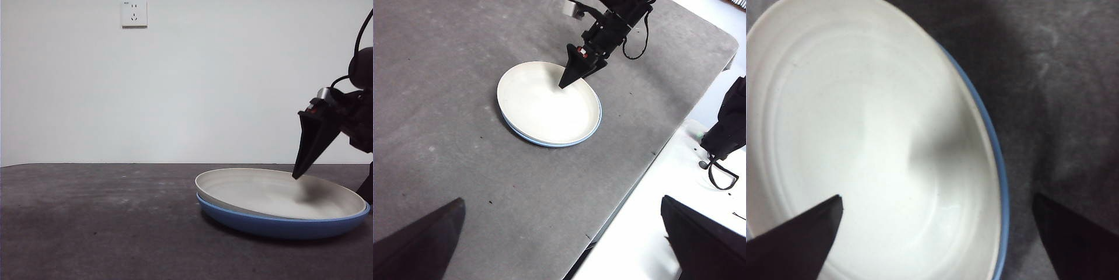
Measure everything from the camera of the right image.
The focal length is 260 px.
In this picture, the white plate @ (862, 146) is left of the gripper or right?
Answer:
left
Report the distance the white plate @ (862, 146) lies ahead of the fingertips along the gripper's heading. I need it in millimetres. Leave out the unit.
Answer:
54
